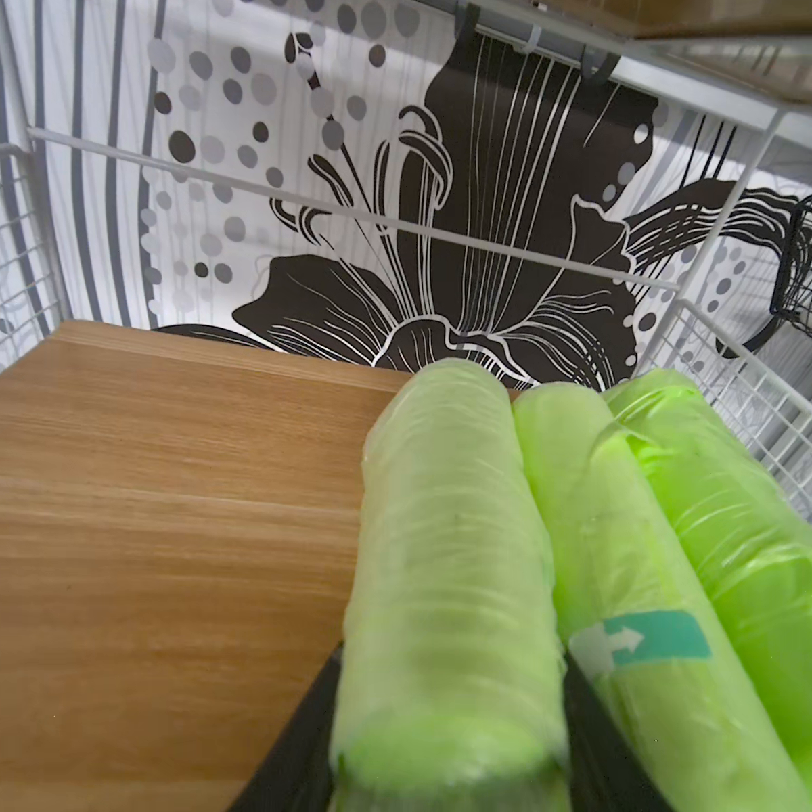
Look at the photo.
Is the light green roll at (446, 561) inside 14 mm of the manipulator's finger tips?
No.
